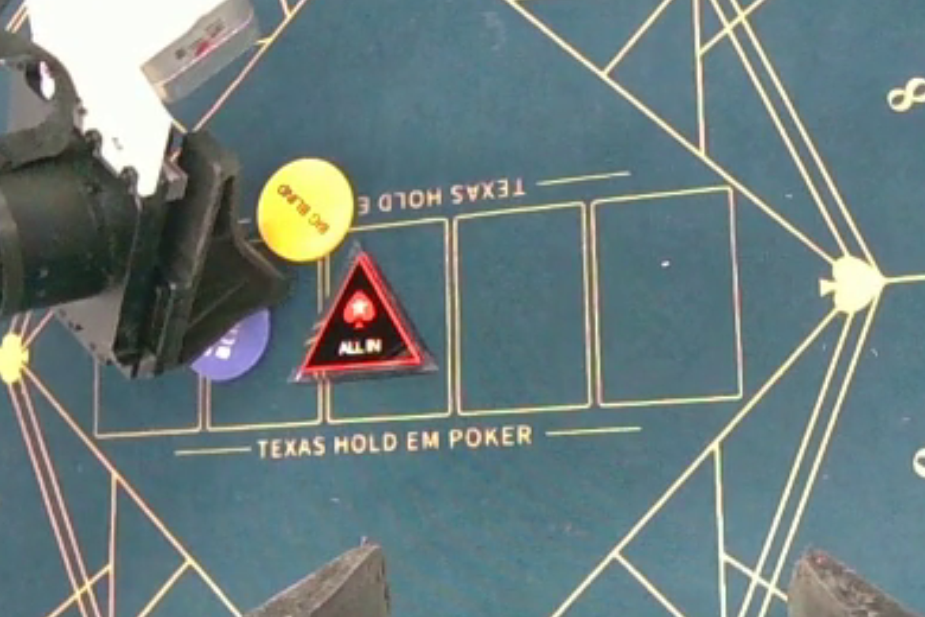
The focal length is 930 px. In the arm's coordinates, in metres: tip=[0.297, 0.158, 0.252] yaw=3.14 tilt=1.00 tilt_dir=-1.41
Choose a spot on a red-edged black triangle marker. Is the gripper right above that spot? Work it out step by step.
Red-edged black triangle marker: pixel (366, 335)
Where the gripper would land: (733, 562)
Offset right in the picture ~ -0.159 m
Offset up in the picture ~ 0.100 m
Picture right, in the arm's axes = (cos(yaw), sin(yaw)) = (cos(3.14), sin(3.14)) = (-1.000, 0.002)
Picture up, in the arm's axes = (-sin(yaw), cos(yaw)) = (-0.002, -1.000)
Move = offset right * picture right + offset up * picture up = -0.159 * (-1.000, 0.002) + 0.100 * (-0.002, -1.000) = (0.159, -0.100) m
New position = tip + move = (0.297, 0.158) + (0.159, -0.100) = (0.456, 0.058) m
Distance to move = sqrt(0.159**2 + (-0.100)**2) = 0.188 m
Lined up (within 0.02 m)? 0.188 >= 0.02, so no
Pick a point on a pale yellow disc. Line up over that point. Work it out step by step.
Pale yellow disc: pixel (309, 198)
Where the gripper would land: (733, 562)
Offset right in the picture ~ -0.191 m
Offset up in the picture ~ 0.167 m
Picture right, in the arm's axes = (cos(yaw), sin(yaw)) = (cos(3.14), sin(3.14)) = (-1.000, 0.002)
Picture up, in the arm's axes = (-sin(yaw), cos(yaw)) = (-0.002, -1.000)
Move = offset right * picture right + offset up * picture up = -0.191 * (-1.000, 0.002) + 0.167 * (-0.002, -1.000) = (0.191, -0.167) m
New position = tip + move = (0.297, 0.158) + (0.191, -0.167) = (0.488, -0.009) m
Distance to move = sqrt(0.191**2 + (-0.167)**2) = 0.254 m
Lined up to begin with (within 0.02 m)? 0.254 >= 0.02, so no
